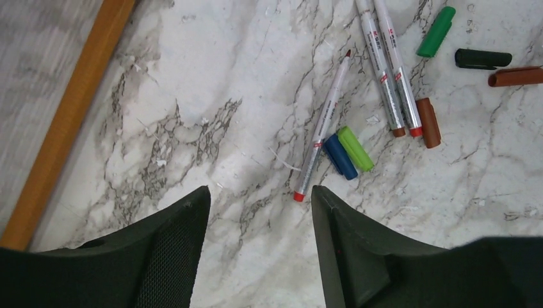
<question>In this photo, which way must the white pen located at (330, 102) travel vertically to reach the green cap located at (358, 156): up or down?</question>
<answer>down</answer>
<question>Direction check: does moving the dark cap located at (470, 59) to the green cap located at (358, 156) mean going left or right in the image?</question>
<answer>left</answer>
<question>The dark cap located at (470, 59) is the target. Which way does the white pen located at (330, 102) have to move in the image to reach it, right or left?</question>
<answer>right</answer>
<question>The dark cap located at (470, 59) is the goal: which vertical direction on screen gets the green cap located at (358, 156) there?</question>
<answer>up</answer>
